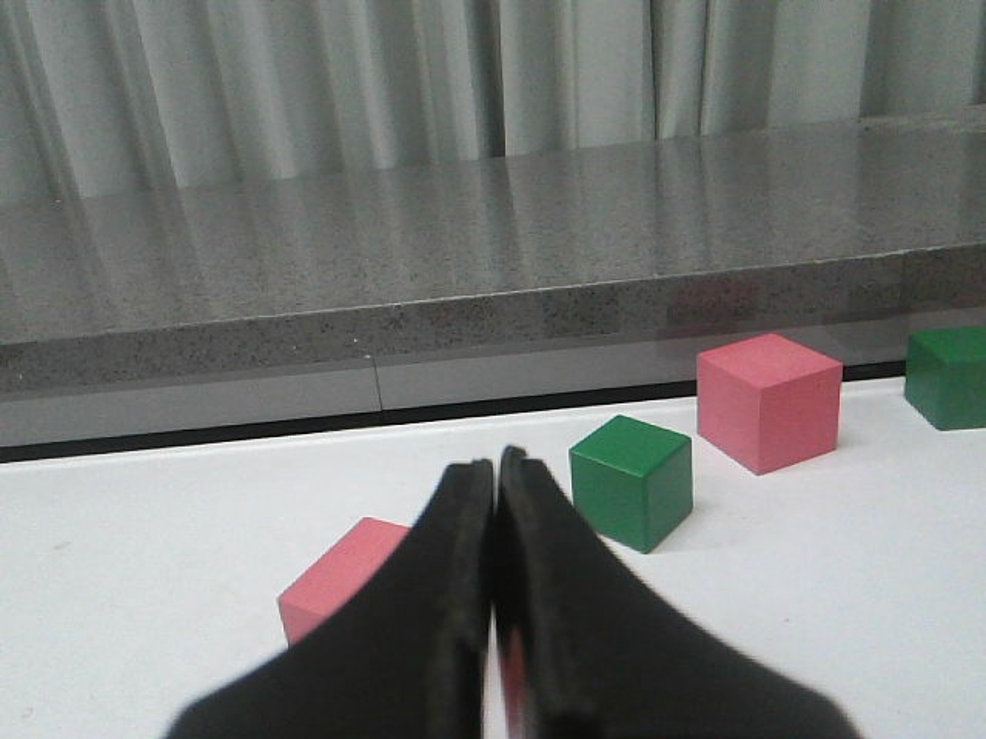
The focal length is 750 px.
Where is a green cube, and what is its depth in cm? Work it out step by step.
Position in the image: (632, 465)
Opposite edges: (629, 417), (633, 546)
Size in pixels = sqrt((633 - 629)**2 + (546 - 417)**2) = 129 px
Actual size ~ 7.3 cm
Distance from the camera = focal length * actual size / size in pixels = 750 * 7.3 / 129 = 42.4 cm
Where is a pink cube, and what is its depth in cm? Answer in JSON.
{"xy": [768, 388], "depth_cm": 44.1}
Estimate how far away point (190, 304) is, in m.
0.580
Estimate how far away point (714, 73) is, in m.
1.088
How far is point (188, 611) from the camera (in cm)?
40.4
